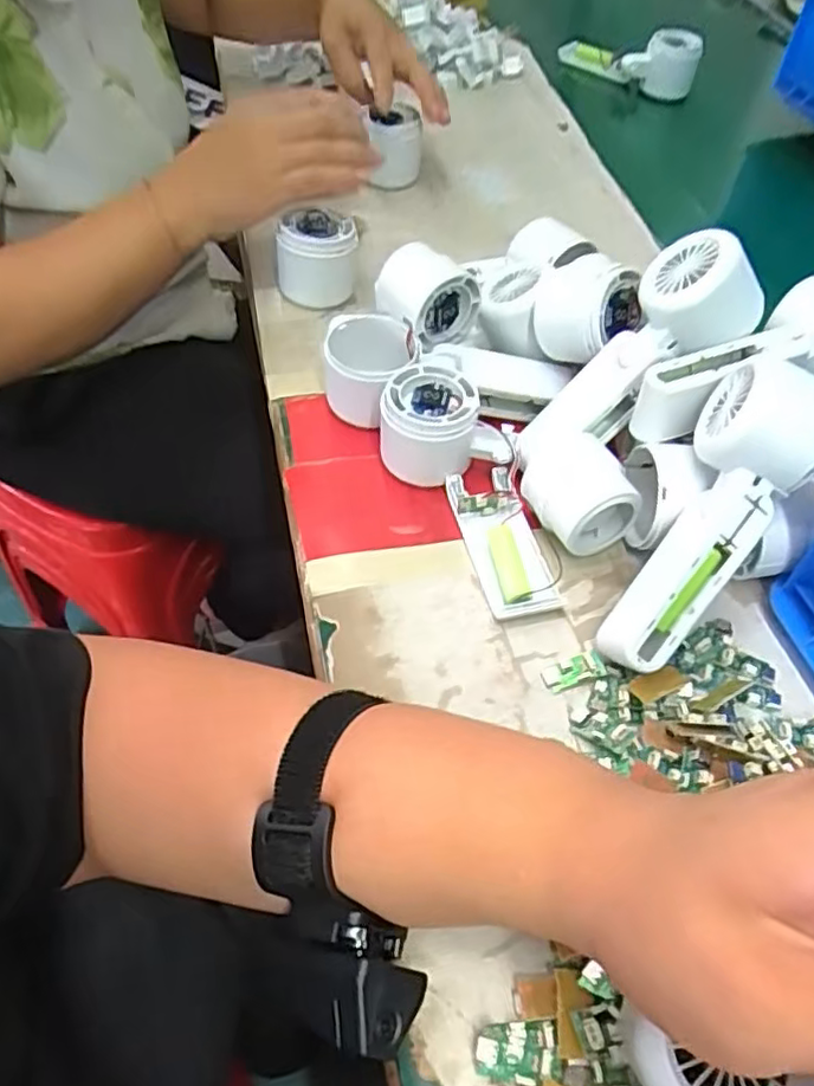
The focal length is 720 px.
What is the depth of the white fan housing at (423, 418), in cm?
44.3
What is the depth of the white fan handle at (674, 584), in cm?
35.7
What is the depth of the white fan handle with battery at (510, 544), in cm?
41.7
